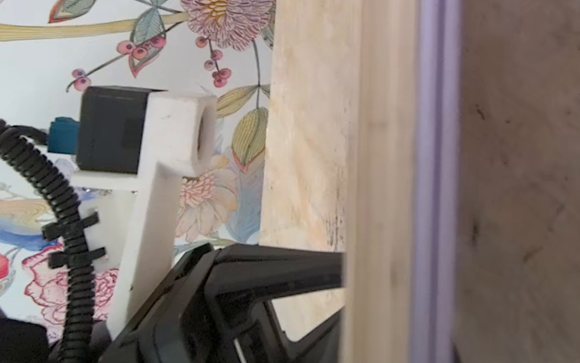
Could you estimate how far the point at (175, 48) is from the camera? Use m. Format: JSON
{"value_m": 0.434}
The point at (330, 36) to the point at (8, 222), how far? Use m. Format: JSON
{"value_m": 0.381}
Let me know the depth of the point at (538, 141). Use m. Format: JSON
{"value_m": 0.130}
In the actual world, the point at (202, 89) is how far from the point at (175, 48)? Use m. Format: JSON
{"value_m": 0.045}
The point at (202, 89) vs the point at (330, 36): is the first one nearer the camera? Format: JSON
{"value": false}
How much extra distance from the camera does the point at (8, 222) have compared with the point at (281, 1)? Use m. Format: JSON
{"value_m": 0.155}
